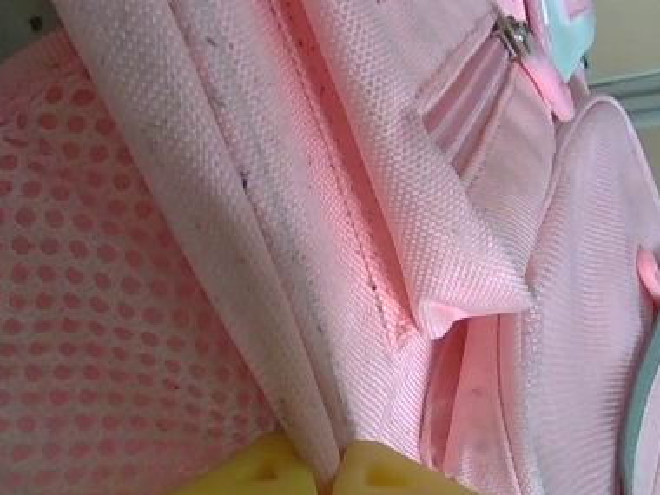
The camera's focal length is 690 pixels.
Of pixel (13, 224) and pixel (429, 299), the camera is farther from pixel (429, 299).
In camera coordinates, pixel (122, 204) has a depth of 3.3 in.
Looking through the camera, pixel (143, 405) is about 3.5 in away.
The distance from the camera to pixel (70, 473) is 3.5 in.
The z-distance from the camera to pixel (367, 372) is 3.7 in.
